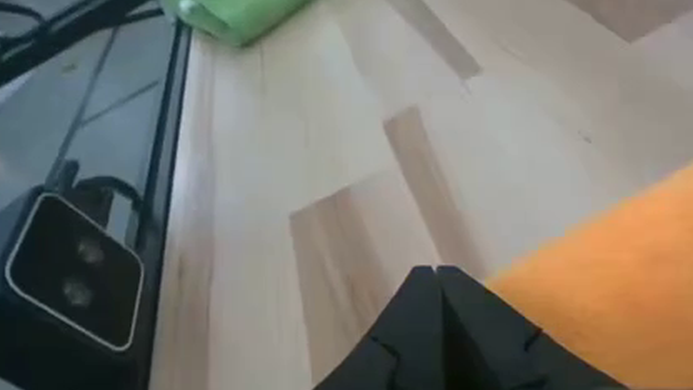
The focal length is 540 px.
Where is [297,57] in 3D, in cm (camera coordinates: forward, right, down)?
(21.2, -1.9, -5.4)

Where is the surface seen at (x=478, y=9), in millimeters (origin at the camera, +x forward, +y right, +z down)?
(182, 45, -64)

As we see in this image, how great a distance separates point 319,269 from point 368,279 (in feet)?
0.049

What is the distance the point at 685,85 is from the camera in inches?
4.74

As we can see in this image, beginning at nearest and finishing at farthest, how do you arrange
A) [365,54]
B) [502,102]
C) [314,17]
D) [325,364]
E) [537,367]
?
1. [537,367]
2. [325,364]
3. [502,102]
4. [365,54]
5. [314,17]

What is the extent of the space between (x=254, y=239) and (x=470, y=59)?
0.085 metres

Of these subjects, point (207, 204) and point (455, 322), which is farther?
point (207, 204)

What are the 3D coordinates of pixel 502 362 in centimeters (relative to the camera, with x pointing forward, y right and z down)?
(6.6, 1.9, 2.1)

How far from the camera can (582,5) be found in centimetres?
15.8

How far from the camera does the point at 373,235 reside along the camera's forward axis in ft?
0.433

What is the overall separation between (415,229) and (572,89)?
5.6 cm

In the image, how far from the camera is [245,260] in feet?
0.482

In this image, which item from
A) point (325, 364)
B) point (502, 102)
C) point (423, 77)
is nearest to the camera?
point (325, 364)

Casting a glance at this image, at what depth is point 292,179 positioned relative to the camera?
16.0 cm

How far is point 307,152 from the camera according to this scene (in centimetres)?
16.6

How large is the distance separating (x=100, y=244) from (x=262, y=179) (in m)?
0.051

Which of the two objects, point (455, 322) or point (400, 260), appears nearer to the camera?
point (455, 322)

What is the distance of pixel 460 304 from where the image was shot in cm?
8.5

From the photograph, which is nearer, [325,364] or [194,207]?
[325,364]

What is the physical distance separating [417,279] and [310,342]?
0.036 m

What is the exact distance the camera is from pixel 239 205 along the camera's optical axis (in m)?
0.164

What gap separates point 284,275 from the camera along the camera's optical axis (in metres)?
0.137

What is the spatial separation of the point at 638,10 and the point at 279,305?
12.6 centimetres
